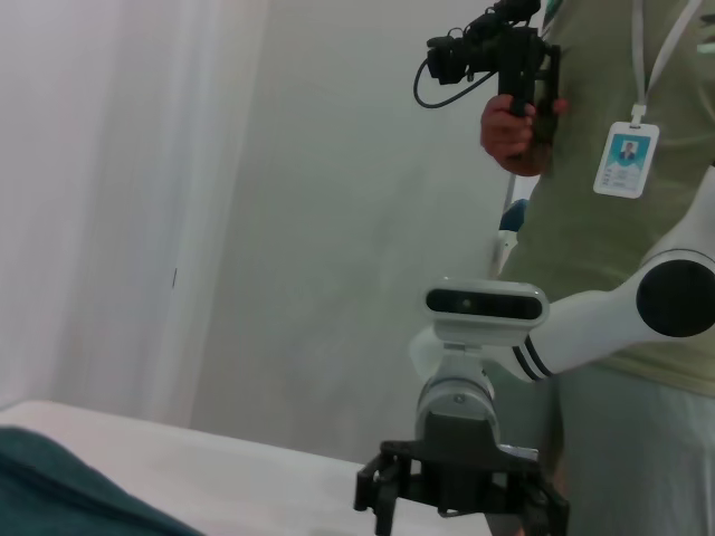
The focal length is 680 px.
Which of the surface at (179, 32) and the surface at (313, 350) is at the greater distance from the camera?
The surface at (313, 350).
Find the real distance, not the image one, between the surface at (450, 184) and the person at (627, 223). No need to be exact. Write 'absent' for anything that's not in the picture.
0.8m.
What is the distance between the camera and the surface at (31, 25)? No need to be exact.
0.7m.
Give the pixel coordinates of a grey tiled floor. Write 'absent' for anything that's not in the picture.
absent
